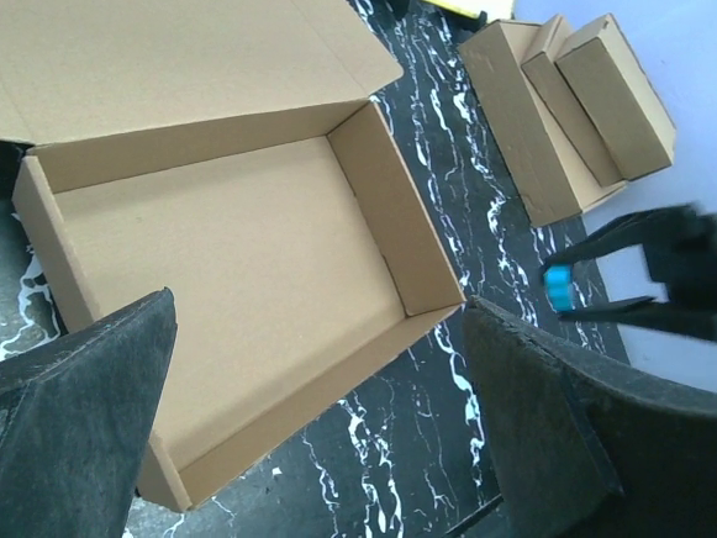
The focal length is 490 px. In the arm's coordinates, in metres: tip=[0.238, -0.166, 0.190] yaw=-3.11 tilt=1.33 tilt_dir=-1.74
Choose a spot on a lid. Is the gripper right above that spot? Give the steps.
Lid: at (68, 43)
Going straight down, the gripper lands at: (131, 368)
Gap right in the picture ≈ -0.075 m
Gap up in the picture ≈ 0.164 m
Picture right, in the arm's axes = (cos(yaw), sin(yaw)) = (cos(-3.11), sin(-3.11)) = (-1.000, -0.032)
Picture up, in the arm's axes = (-sin(yaw), cos(yaw)) = (0.032, -1.000)
Move = gap right * picture right + gap up * picture up = -0.075 * (-1.000, -0.032) + 0.164 * (0.032, -1.000) = (0.080, -0.162) m
Target = tip + move = (0.238, -0.166) + (0.080, -0.162) = (0.318, -0.328) m
Distance to move = sqrt(0.080^2 + (-0.162)^2) = 0.181 m
Lined up (within 0.02 m)? 0.181 >= 0.02, so no
